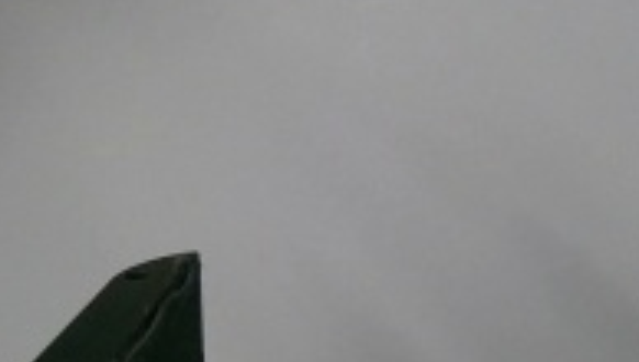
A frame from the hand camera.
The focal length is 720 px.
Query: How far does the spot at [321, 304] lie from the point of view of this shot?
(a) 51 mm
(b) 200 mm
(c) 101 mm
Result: (b)
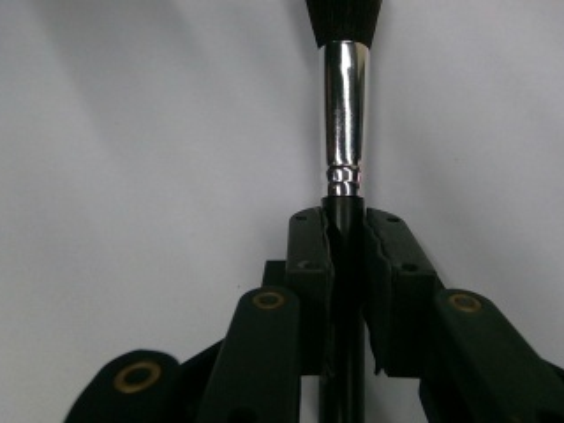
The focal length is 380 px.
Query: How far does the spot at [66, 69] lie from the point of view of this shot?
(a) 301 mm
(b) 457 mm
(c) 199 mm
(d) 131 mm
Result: (d)
